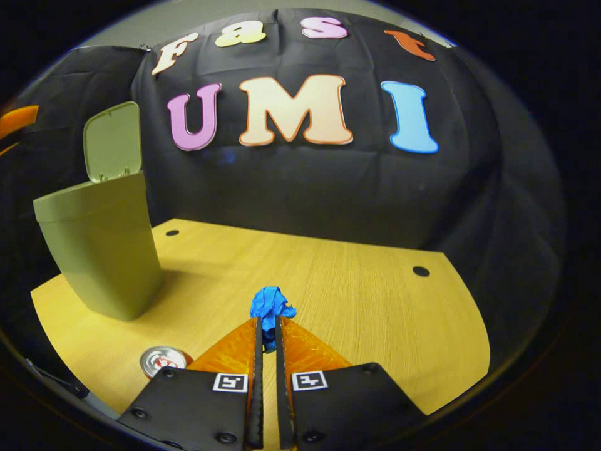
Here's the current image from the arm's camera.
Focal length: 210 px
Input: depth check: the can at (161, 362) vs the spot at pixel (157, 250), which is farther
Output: the spot at pixel (157, 250)
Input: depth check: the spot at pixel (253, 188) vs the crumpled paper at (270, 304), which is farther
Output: the spot at pixel (253, 188)
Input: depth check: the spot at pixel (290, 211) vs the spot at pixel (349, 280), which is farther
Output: the spot at pixel (290, 211)
